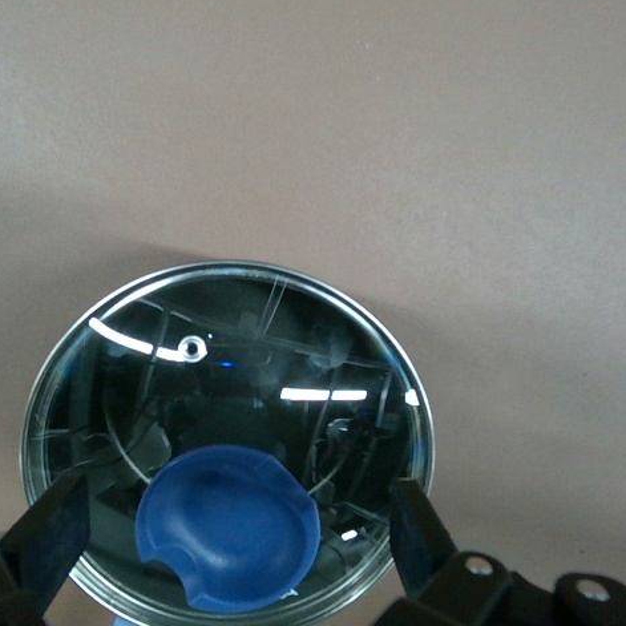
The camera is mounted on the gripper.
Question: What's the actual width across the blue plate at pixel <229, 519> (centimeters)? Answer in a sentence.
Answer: The breadth of the blue plate at pixel <229, 519> is about 5.8 cm.

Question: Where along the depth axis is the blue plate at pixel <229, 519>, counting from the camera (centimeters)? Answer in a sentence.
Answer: The distance from the camera to the blue plate at pixel <229, 519> is 16.9 cm.

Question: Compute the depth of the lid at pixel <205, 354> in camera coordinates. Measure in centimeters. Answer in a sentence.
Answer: The depth of the lid at pixel <205, 354> is 23.6 cm.

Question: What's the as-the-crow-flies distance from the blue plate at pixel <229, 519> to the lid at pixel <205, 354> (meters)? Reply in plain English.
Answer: Straight-line distance, the blue plate at pixel <229, 519> to the lid at pixel <205, 354>: 0.084 m.

